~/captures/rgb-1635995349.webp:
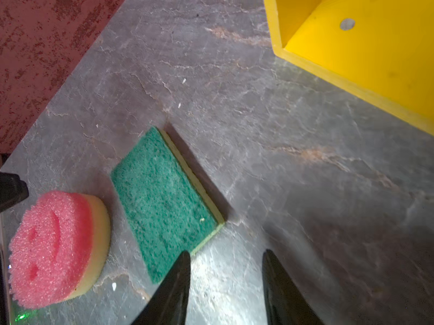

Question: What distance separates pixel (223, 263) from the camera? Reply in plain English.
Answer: Pixel (223, 263) has a depth from the camera of 0.145 meters.

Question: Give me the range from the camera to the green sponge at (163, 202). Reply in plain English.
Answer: The distance from the camera to the green sponge at (163, 202) is 0.162 meters.

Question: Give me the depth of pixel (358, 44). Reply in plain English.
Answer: The distance from the camera to pixel (358, 44) is 0.126 meters.

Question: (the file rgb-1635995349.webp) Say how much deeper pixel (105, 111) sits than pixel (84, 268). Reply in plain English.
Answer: The range offset of pixel (105, 111) beyond pixel (84, 268) is 0.081 meters.

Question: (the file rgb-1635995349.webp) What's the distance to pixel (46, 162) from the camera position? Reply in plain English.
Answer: Along the camera's viewing axis, pixel (46, 162) is 0.293 meters out.

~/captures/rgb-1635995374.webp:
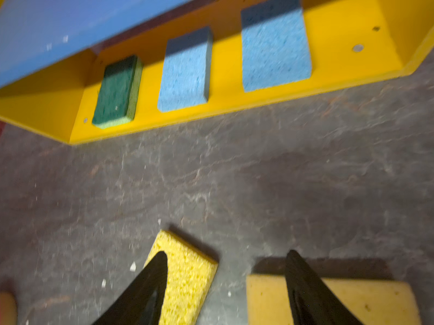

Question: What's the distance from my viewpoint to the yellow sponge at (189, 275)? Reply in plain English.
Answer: Looking through the camera, the yellow sponge at (189, 275) is about 0.186 meters away.

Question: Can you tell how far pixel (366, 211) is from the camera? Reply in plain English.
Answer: The depth at pixel (366, 211) is 0.158 meters.

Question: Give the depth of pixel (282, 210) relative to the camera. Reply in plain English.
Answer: Looking through the camera, pixel (282, 210) is about 0.184 meters away.

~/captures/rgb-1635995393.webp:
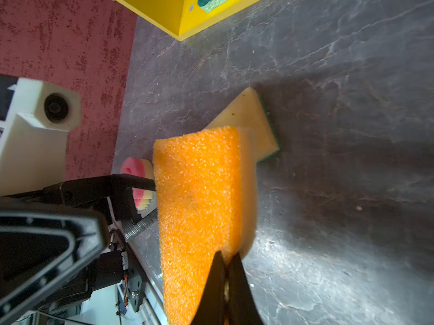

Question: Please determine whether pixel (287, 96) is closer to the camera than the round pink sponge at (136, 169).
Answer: yes

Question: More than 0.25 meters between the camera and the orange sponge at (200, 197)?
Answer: no

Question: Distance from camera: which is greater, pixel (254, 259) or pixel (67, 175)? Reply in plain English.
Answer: Between pixel (67, 175) and pixel (254, 259), the one that lies farther from the camera is pixel (67, 175).

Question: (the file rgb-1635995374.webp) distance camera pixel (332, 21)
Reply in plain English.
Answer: The camera is separated from pixel (332, 21) by 0.207 meters.

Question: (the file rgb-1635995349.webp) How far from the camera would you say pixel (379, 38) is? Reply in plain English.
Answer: The z-distance from the camera to pixel (379, 38) is 0.121 meters.

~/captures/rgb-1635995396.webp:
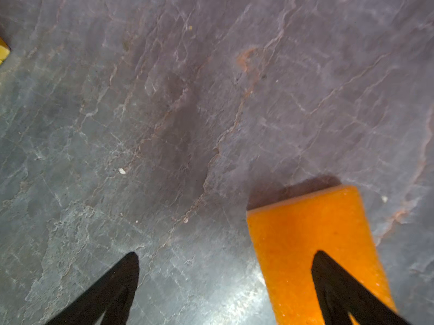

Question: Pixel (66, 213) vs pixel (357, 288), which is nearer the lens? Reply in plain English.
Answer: Between pixel (357, 288) and pixel (66, 213), the nearer to the camera turns out to be pixel (357, 288).

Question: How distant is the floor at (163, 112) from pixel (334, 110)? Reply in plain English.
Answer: The floor at (163, 112) lies at a distance from pixel (334, 110) of about 0.128 meters.

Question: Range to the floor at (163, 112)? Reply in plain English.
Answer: From the viewpoint of this photo, the floor at (163, 112) is 0.148 meters away.

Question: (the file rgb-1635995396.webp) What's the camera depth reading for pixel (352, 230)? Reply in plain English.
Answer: From the lens, pixel (352, 230) is about 0.106 meters away.

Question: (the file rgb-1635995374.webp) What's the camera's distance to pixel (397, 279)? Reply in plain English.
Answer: Seen from the camera, pixel (397, 279) lies at a depth of 0.139 meters.

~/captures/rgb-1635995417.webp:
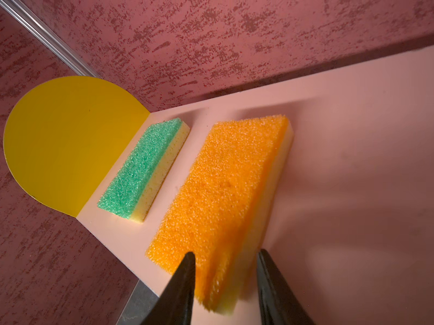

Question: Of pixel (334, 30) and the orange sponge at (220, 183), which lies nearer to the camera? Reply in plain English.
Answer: Between pixel (334, 30) and the orange sponge at (220, 183), the one that comes first in depth is the orange sponge at (220, 183).

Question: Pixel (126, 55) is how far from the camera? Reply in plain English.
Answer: The estimated depth of pixel (126, 55) from the camera is 0.443 meters.

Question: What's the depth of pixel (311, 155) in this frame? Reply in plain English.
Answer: The range from the camera to pixel (311, 155) is 0.122 meters.

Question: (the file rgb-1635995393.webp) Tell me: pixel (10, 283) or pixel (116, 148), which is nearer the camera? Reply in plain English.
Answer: Of pixel (10, 283) and pixel (116, 148), the one in front from the camera's view is pixel (10, 283).

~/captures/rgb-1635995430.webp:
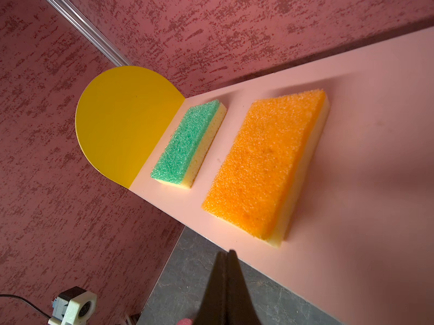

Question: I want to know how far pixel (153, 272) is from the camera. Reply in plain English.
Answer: Seen from the camera, pixel (153, 272) lies at a depth of 0.796 meters.

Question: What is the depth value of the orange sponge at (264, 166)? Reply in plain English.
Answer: The distance between the lens and the orange sponge at (264, 166) is 0.139 meters.

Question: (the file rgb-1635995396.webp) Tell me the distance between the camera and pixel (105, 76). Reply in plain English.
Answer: Along the camera's viewing axis, pixel (105, 76) is 0.157 meters out.

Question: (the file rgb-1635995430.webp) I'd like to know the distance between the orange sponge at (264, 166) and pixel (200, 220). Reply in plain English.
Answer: In the real scene, the orange sponge at (264, 166) and pixel (200, 220) are separated by 0.084 meters, point to point.

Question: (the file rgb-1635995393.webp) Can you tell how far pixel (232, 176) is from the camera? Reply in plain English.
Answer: Pixel (232, 176) has a depth from the camera of 0.087 meters.

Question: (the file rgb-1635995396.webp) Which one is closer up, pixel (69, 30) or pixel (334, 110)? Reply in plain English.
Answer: Of pixel (69, 30) and pixel (334, 110), nearest the camera position is pixel (334, 110).

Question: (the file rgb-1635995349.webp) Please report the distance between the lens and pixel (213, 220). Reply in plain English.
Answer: From the lens, pixel (213, 220) is about 0.138 meters away.

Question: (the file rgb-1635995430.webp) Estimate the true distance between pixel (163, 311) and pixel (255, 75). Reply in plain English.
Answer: In the real scene, pixel (163, 311) and pixel (255, 75) are separated by 0.766 meters, point to point.

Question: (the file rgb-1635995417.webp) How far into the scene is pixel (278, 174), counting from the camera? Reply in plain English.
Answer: The image puts pixel (278, 174) at a depth of 0.124 meters.

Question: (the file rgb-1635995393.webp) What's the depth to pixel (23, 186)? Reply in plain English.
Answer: The camera is separated from pixel (23, 186) by 0.137 meters.

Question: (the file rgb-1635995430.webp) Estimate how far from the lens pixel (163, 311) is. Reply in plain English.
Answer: Pixel (163, 311) sits 0.656 meters from the camera.

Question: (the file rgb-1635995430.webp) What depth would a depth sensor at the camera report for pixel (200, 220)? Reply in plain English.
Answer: The depth at pixel (200, 220) is 0.181 meters.

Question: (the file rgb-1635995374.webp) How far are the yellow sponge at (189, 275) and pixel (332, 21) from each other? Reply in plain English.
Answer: The real-world distance between the yellow sponge at (189, 275) and pixel (332, 21) is approximately 0.311 meters.

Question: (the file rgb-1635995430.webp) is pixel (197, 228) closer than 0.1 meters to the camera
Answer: no

